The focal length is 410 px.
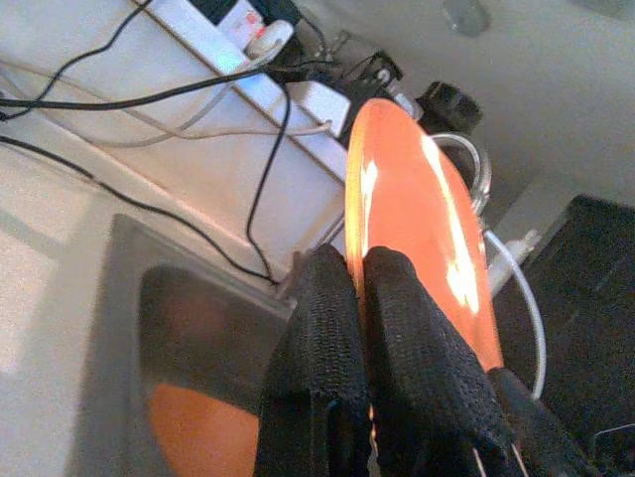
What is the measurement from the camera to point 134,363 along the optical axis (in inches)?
10.09

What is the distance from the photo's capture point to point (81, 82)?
437 millimetres

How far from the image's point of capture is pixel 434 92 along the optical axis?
800mm

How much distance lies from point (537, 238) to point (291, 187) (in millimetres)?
434

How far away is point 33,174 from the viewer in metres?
0.386

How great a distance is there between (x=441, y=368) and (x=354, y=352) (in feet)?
0.043

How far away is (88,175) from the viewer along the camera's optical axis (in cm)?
45.6

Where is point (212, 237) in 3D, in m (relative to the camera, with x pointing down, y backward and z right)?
(-0.008, -0.563, -0.150)

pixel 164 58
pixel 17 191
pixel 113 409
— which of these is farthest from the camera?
pixel 164 58

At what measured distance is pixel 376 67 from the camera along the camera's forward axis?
0.787m

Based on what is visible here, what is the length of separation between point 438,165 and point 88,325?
23.7cm

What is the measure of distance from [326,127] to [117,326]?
1.194ft

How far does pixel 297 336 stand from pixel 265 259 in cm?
53.6

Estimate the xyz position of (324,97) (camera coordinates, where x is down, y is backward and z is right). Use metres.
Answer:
(-0.190, -0.522, 0.007)

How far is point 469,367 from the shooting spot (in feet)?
0.210

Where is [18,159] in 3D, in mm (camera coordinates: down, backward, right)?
(-82, -389, -294)

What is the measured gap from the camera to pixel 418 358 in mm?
62

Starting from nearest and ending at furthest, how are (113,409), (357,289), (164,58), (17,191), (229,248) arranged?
(357,289) < (113,409) < (17,191) < (164,58) < (229,248)

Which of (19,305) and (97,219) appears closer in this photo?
(19,305)

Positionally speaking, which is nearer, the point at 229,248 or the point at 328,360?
the point at 328,360

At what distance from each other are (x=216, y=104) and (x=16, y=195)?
0.247 meters

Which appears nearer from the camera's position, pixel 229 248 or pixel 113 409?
pixel 113 409

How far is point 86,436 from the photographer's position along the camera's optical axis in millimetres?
187
